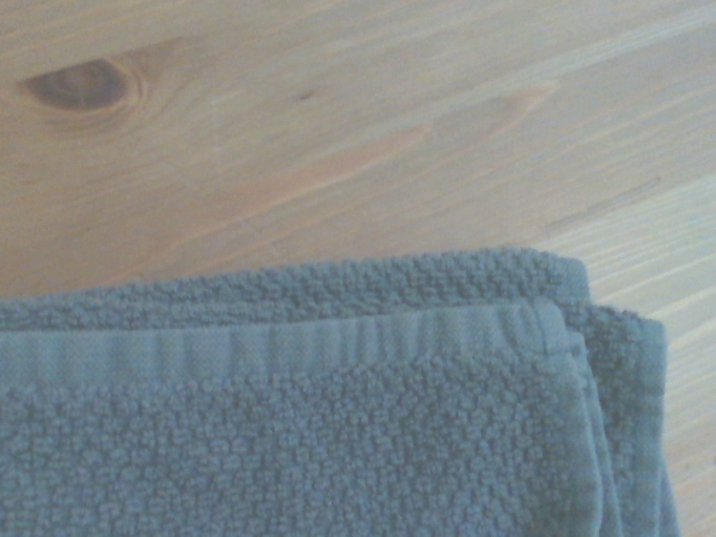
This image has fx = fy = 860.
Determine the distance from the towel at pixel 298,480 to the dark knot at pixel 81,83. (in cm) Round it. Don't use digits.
twelve centimetres
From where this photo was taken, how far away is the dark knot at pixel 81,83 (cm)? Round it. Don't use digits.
twenty-four centimetres
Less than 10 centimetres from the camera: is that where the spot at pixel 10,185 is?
no
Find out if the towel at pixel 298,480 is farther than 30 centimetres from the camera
no
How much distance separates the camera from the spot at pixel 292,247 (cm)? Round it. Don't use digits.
twenty-four centimetres
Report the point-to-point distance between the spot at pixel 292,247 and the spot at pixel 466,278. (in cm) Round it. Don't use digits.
five centimetres
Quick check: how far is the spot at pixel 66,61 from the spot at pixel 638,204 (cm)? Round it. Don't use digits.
seventeen centimetres
